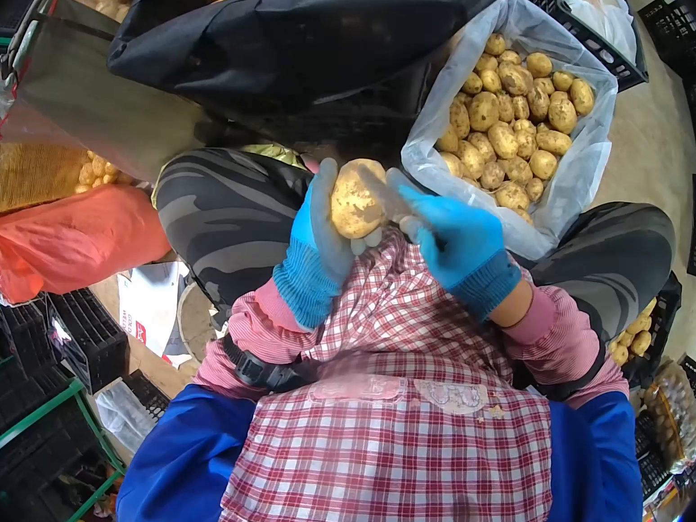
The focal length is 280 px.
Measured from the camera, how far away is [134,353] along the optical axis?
96.8 cm

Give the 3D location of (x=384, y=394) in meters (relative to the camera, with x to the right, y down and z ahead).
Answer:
(0.028, 0.102, 0.192)

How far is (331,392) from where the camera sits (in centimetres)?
20.1

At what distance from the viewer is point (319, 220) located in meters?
0.26

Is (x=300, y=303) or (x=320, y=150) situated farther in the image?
(x=320, y=150)

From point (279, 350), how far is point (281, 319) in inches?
1.48

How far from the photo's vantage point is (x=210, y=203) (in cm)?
26.5

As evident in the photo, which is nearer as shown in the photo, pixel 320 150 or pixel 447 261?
pixel 447 261

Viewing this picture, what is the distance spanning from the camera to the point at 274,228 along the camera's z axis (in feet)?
1.02

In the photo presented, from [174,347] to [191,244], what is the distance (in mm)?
655

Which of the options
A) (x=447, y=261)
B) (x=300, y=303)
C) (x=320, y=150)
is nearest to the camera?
(x=447, y=261)

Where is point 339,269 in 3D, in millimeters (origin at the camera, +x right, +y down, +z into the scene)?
(-8, 9, 287)

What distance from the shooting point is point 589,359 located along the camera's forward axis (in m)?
0.20

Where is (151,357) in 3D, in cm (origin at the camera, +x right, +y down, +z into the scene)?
(-86.1, 43.0, 93.9)

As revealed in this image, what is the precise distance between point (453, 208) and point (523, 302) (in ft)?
0.38

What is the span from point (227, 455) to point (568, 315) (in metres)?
0.35

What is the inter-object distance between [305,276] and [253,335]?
8.5 cm

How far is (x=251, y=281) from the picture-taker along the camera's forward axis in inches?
11.87

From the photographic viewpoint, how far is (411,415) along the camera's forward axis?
0.17 meters

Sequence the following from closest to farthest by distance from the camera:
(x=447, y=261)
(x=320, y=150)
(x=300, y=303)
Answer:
(x=447, y=261)
(x=300, y=303)
(x=320, y=150)

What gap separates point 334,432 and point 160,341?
1089mm

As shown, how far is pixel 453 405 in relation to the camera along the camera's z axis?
0.18 metres
